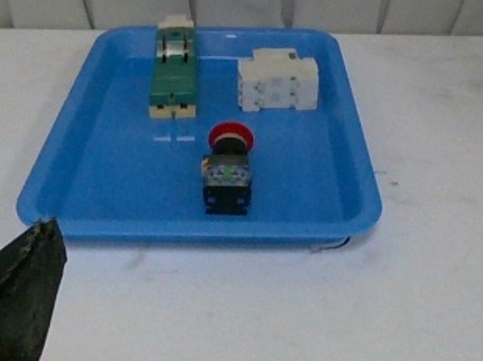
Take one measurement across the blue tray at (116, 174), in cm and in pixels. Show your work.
Physical size ≈ 26.4 cm
Edges: (50, 132), (363, 138)
Size in the image = √((363 − 50)² + (138 − 132)²) = 313 px
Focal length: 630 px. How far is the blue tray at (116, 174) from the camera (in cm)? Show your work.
Distance from the camera = focal length × physical size / size in the image = 630 × 26.4 / 313 = 53.1 cm
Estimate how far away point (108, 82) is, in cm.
64.9
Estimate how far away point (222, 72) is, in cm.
68.3
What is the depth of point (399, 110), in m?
0.627
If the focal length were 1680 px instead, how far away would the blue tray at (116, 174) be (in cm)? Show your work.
Distance from the camera = focal length × physical size / size in the image = 1680 × 26.4 / 313 = 141.7 cm
